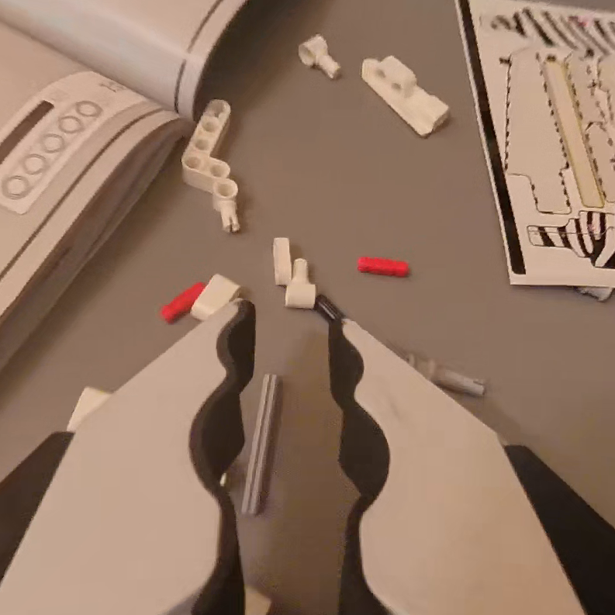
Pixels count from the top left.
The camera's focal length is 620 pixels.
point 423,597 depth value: 68 millimeters
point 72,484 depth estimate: 84 millimeters
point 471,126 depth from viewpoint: 241 millimeters
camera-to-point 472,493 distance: 83 millimeters
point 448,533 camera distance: 76 millimeters
